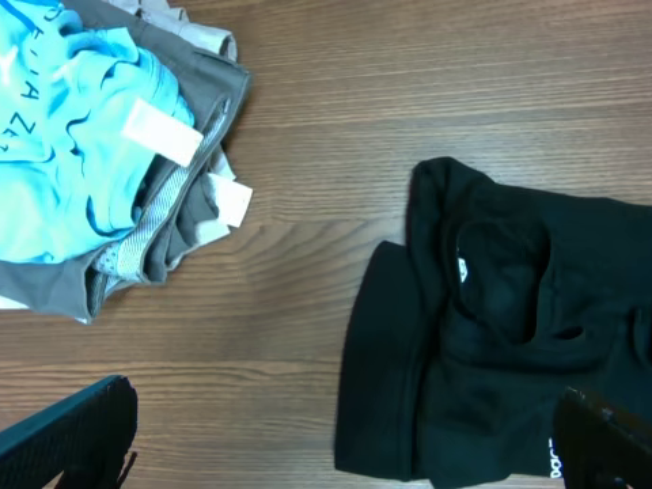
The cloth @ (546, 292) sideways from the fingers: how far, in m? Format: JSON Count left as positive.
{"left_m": -0.158}
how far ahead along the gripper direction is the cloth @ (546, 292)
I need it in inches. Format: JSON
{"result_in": 8.9}
